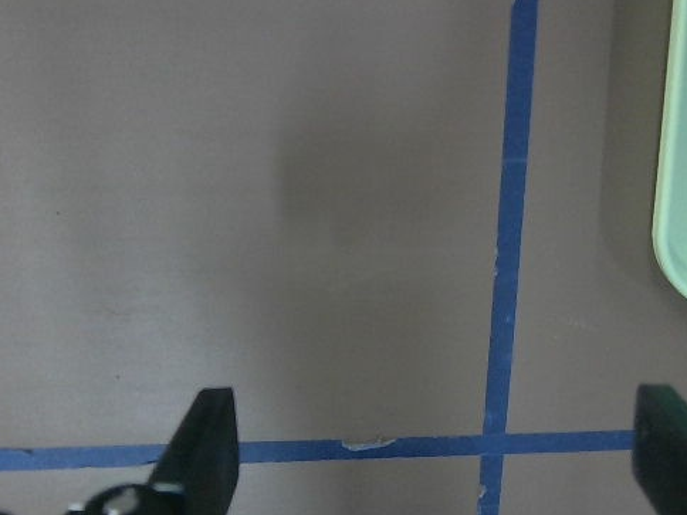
Would you say pixel (629, 162) lies more than 20 cm from where the camera is?
=> yes
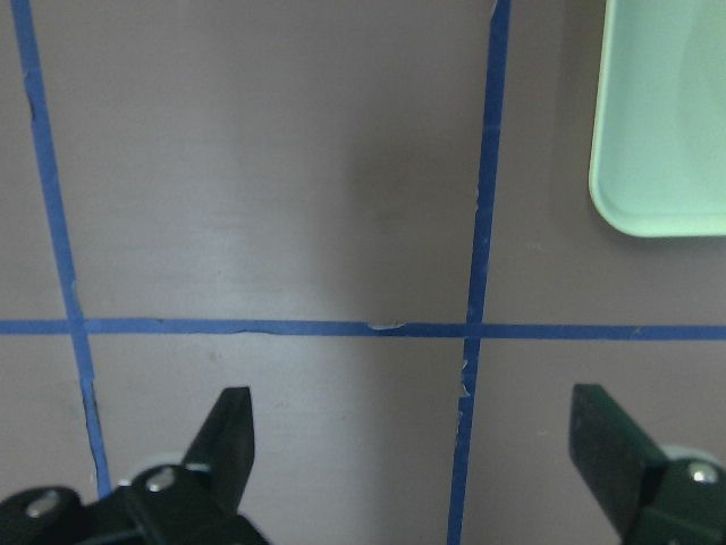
Would you say pixel (103, 343) lies more than 16 cm from where the camera is?
=> yes
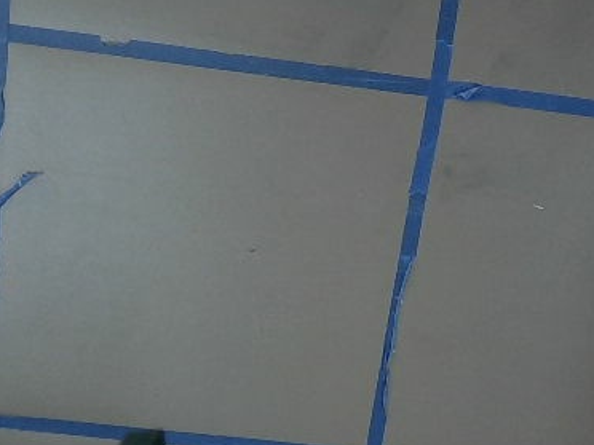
Would you say pixel (300, 201) lies more than 30 cm from where the camera is?
=> yes
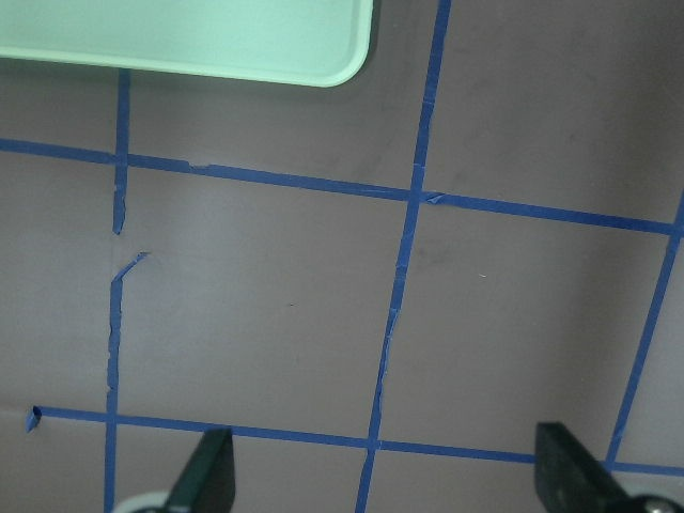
Would you say pixel (358, 124) lies more than 19 cm from where the camera is?
=> yes
